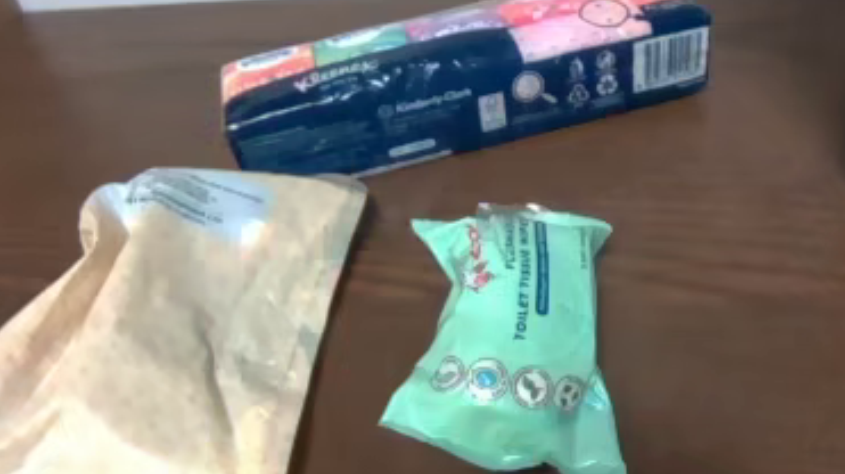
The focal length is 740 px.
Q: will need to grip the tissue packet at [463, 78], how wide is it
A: Measured across, the tissue packet at [463, 78] comes to 7.7 centimeters.
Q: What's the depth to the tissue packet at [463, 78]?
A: The tissue packet at [463, 78] sits 38.7 centimeters from the camera.
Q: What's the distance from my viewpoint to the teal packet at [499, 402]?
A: Looking through the camera, the teal packet at [499, 402] is about 24.7 centimeters away.
